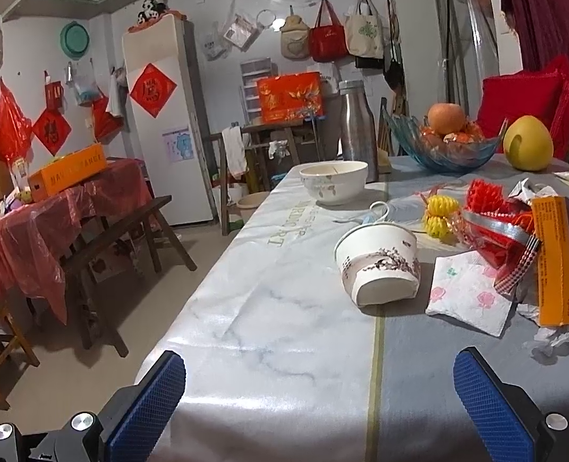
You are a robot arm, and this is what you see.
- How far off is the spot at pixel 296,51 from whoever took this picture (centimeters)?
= 225.1
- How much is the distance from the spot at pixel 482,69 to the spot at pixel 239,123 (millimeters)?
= 1833
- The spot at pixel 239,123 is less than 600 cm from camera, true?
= Yes.
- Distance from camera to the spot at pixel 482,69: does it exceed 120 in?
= No.
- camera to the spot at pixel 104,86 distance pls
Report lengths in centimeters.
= 244.5
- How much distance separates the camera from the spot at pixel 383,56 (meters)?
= 2.120
